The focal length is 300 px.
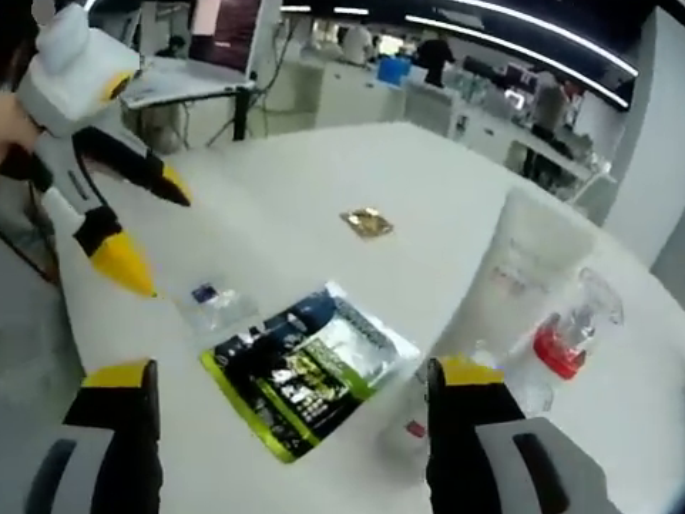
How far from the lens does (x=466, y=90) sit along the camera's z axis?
12.856ft

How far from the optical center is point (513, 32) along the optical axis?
3102mm

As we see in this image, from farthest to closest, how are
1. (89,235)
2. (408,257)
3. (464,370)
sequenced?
(408,257) > (89,235) > (464,370)

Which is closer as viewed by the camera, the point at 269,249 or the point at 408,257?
the point at 269,249

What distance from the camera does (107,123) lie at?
17.3 cm

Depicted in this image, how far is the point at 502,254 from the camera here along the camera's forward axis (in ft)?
0.494

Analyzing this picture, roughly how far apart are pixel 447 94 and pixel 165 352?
200.6 centimetres

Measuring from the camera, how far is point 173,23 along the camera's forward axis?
2931 mm

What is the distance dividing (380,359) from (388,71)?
286.2 centimetres

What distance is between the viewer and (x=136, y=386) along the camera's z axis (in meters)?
0.077

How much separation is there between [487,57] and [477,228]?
4.833 m

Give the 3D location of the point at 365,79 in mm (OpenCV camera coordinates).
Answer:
(269, -1655, 2493)

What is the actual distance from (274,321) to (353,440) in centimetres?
13.1

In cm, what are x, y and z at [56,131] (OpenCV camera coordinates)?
(-17.9, -7.7, 11.4)

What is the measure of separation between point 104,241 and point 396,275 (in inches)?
12.15

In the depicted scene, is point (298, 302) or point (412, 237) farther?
point (412, 237)

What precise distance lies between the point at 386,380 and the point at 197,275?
21.6cm

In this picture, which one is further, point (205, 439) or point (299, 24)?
point (299, 24)

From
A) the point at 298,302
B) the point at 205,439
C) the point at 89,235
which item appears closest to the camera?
the point at 89,235

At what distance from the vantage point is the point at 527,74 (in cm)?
341.5

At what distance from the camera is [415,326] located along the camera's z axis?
30.7cm

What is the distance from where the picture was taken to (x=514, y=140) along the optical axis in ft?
6.232

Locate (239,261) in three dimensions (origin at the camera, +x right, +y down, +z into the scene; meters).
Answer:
(-0.114, 0.006, 0.324)
